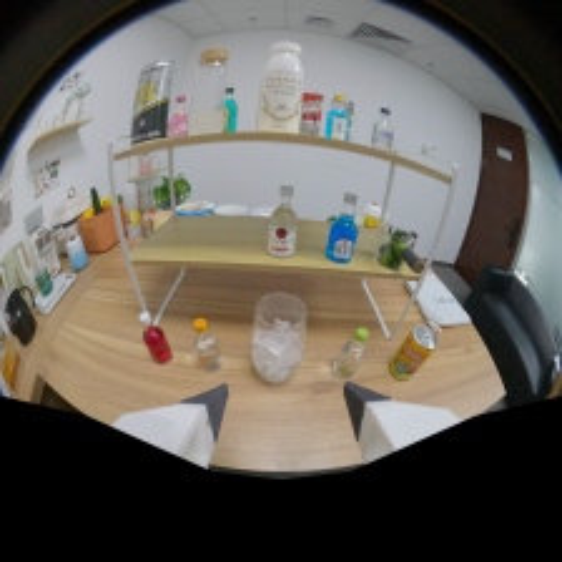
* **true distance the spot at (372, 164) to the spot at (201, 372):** 85.7 inches
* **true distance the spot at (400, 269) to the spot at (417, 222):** 91.8 inches
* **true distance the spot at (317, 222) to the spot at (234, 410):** 15.2 inches
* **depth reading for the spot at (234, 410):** 10.6 inches
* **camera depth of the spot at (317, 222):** 17.7 inches
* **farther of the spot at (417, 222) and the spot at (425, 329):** the spot at (417, 222)
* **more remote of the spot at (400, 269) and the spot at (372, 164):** the spot at (372, 164)
